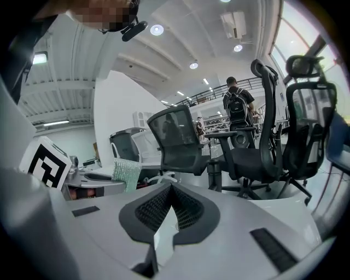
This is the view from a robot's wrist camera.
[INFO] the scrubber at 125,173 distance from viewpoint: 17.5 cm
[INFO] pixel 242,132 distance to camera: 77.3 cm
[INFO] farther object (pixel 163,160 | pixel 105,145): Pixel 105,145
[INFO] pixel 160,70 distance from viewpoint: 454.9 cm
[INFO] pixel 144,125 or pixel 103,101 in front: Pixel 103,101
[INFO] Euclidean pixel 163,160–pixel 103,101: 196.3 cm
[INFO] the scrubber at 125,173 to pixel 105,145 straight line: 176.2 cm
